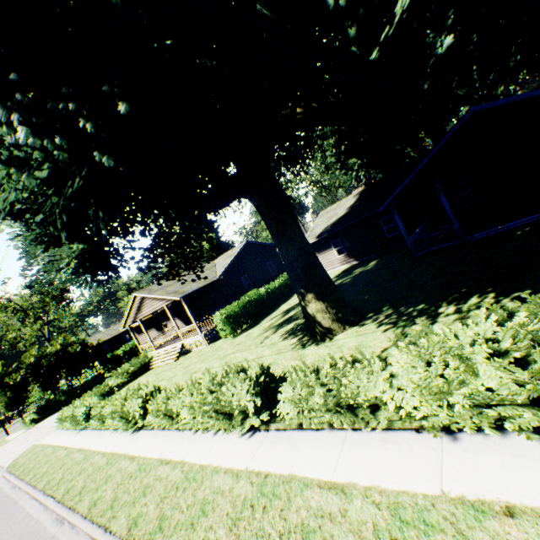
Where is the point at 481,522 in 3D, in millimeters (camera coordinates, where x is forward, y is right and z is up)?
(3227, 2526, -3020)

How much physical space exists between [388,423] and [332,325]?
18.8ft

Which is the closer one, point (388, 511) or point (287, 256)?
point (388, 511)

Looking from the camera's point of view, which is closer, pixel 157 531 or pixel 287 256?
pixel 157 531

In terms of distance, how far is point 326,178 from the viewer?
3862cm

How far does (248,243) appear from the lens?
29750 millimetres

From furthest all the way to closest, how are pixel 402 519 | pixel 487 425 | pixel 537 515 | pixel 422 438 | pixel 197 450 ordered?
pixel 197 450
pixel 422 438
pixel 487 425
pixel 402 519
pixel 537 515

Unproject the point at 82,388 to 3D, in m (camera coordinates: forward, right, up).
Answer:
(31.52, -21.91, -13.84)

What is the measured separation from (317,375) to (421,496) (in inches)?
114

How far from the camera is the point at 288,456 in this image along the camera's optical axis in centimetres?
578

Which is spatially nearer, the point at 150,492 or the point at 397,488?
the point at 397,488

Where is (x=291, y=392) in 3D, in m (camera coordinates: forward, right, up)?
(6.81, 0.54, -3.10)

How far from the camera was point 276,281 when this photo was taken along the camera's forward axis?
2583 centimetres

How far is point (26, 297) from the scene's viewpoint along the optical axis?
4069 centimetres

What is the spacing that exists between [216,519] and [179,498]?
1.59m

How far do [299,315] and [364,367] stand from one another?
35.3ft

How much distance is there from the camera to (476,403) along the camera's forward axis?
13.7 feet

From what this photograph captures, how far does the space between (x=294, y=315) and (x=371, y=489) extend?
13195 millimetres

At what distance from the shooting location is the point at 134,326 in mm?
33375

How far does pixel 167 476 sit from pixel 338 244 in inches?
1026

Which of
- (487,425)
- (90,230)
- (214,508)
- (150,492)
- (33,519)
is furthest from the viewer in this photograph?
(90,230)

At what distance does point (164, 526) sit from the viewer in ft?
18.5

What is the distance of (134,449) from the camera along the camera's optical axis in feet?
32.5
